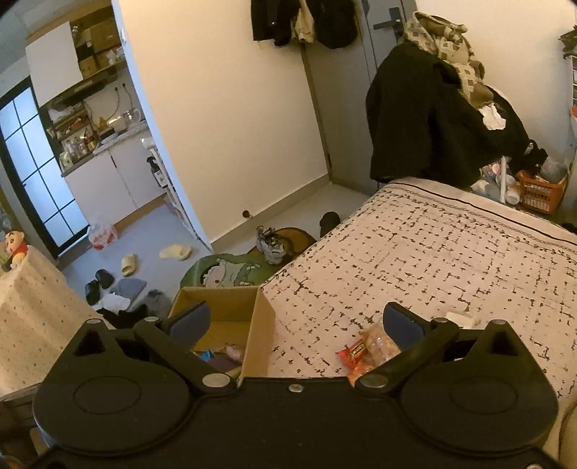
Estimate, in the real 3D scene, the distance from the open cardboard box at pixel (258, 325) to the red-orange packet at pixel (355, 352).
Answer:
5.8 in
Estimate, in the real 3D scene, the distance from the bed at pixel (450, 253) to the spot at (274, 414).
Answer:
20.2 in
Estimate, in the real 3D scene, the distance from the spot at (339, 219) to the spot at (428, 254).
Answer:
34.7 in
Estimate, in the real 3D scene, the distance from the spot at (170, 45) to the spot at (112, 162).
Answer:
56.2 in
Estimate, in the real 3D scene, the distance from the spot at (223, 154) to the spot at (127, 197).
Answer:
54.3 in
Is the red-orange packet at pixel (355, 352) nearer than 6 in to the camera or not? Yes or no?
Answer:
no
